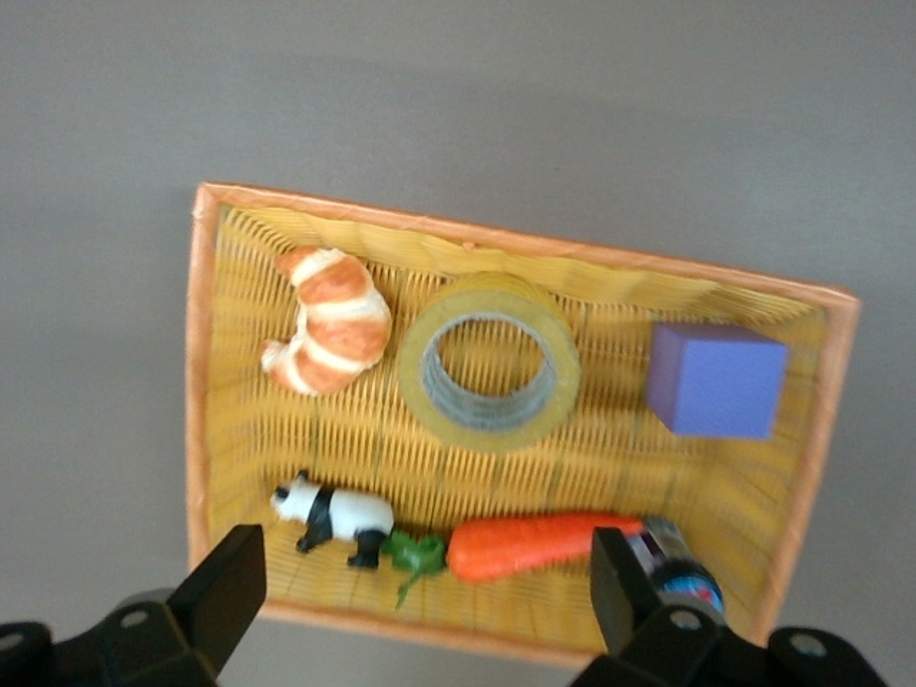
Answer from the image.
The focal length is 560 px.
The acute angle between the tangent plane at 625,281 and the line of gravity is 26°.
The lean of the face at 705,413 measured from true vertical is 88°.
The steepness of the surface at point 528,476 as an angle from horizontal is 4°.
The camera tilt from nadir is 12°.
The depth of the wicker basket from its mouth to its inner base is 65 mm.
